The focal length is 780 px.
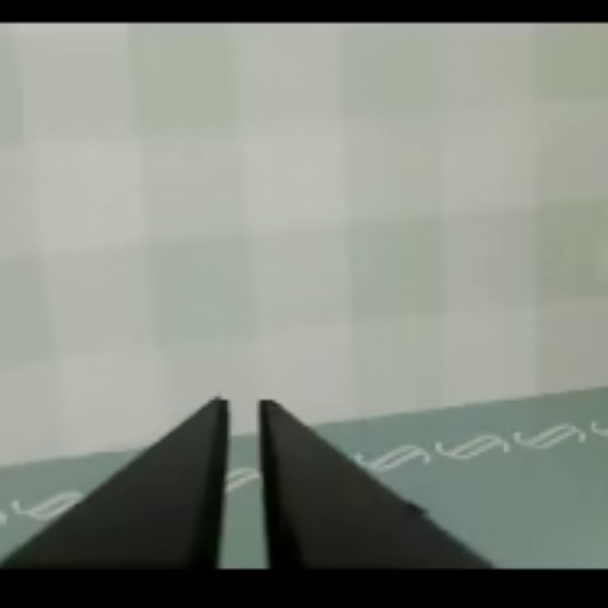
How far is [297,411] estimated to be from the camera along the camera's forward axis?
0.325 m

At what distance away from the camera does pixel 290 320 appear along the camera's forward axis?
1.039 ft

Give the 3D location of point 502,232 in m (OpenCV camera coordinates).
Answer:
(0.082, -0.030, 0.328)

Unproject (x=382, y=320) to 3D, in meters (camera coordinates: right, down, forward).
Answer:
(0.032, 0.007, 0.325)

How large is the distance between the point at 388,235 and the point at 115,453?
0.463 feet

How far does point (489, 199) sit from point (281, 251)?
8.8 centimetres

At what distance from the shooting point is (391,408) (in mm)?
333

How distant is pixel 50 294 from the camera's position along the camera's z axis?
0.969 ft

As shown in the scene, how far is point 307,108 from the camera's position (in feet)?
0.988

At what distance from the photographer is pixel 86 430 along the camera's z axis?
12.08 inches

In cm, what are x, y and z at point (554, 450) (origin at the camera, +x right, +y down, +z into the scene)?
(11.0, 6.5, 35.2)

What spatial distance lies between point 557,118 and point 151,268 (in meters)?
0.174

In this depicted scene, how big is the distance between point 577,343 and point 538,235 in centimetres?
5.2

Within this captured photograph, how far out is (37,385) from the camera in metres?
0.300

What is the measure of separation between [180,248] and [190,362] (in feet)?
0.151

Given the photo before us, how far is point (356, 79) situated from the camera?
30.2cm

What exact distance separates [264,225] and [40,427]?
0.391 feet

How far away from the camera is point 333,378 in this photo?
325mm
